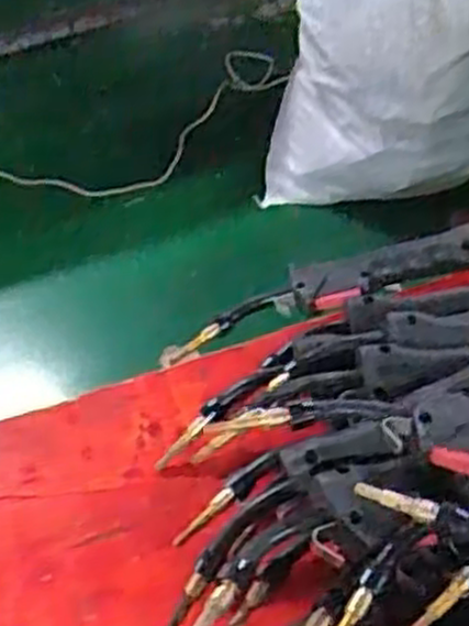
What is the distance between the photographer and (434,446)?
1.565 feet

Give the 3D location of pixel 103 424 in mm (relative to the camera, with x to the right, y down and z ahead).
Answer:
(-95, 81, 646)

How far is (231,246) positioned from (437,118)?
1.819 feet

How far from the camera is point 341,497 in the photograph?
48.7cm

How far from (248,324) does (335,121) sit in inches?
39.48

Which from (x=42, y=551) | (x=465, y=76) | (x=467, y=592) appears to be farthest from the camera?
(x=465, y=76)

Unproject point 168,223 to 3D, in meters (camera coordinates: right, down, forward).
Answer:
(-0.141, -0.191, 1.882)

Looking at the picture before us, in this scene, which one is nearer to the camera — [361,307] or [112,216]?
[361,307]

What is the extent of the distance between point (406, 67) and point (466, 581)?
114.8 cm

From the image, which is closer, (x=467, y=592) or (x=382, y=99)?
(x=467, y=592)

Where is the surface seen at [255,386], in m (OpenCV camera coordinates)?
(0.015, 0.051, 0.615)

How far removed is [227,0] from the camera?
206.6 cm

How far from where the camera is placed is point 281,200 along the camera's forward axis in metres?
1.770

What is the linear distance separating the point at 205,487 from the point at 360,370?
0.446 ft

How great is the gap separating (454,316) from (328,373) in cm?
11.1

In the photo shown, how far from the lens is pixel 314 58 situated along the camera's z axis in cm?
165.2

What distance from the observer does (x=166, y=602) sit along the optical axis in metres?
0.568

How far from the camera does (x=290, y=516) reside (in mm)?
500

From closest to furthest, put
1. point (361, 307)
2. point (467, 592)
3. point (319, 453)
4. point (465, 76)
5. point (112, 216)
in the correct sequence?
1. point (467, 592)
2. point (319, 453)
3. point (361, 307)
4. point (465, 76)
5. point (112, 216)

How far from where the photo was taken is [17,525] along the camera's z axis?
23.85 inches

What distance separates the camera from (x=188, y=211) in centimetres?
185.9

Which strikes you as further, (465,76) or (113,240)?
(113,240)

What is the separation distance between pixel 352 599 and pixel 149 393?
24.8cm
